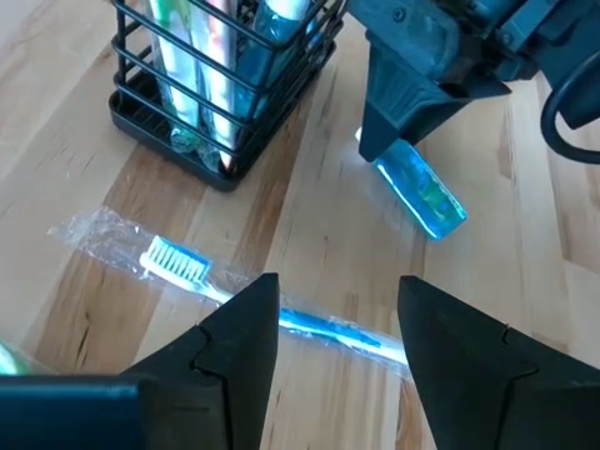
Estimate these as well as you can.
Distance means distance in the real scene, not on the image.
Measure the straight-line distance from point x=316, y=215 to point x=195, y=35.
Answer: The 3D distance between point x=316, y=215 and point x=195, y=35 comes to 12.0 centimeters.
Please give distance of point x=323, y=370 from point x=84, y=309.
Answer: Between point x=323, y=370 and point x=84, y=309, the distance is 11.5 centimeters.
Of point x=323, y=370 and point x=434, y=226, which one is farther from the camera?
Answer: Checking point x=434, y=226 against point x=323, y=370, the farther from the camera turns out to be point x=434, y=226.
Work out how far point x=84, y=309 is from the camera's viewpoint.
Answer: From the viewpoint of this photo, point x=84, y=309 is 17.8 centimeters away.
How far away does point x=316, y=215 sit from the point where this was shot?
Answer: Point x=316, y=215 has a depth from the camera of 24.5 centimeters.
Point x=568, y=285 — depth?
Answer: From where the picture was taken, point x=568, y=285 is about 29.8 centimeters away.
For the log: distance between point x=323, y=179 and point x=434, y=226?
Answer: The actual distance between point x=323, y=179 and point x=434, y=226 is close to 7.8 centimeters.
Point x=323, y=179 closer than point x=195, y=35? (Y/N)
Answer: N
